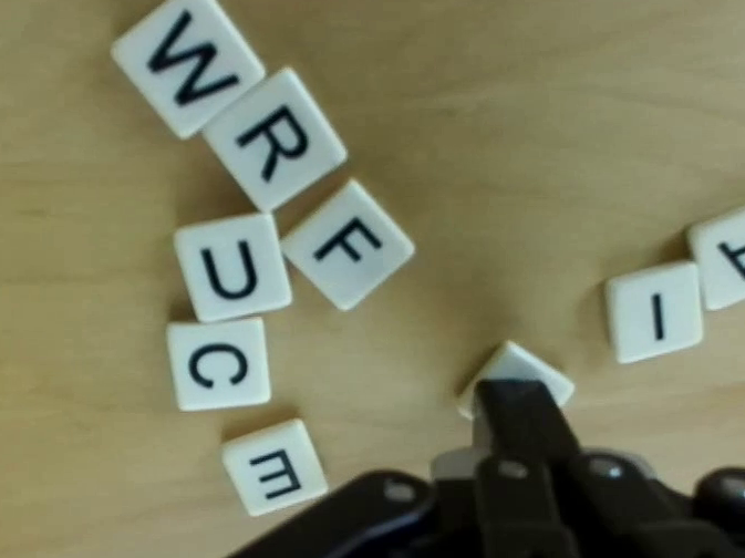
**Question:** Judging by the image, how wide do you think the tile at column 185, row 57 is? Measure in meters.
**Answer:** 0.019 m

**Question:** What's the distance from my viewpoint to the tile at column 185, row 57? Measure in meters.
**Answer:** 0.133 m

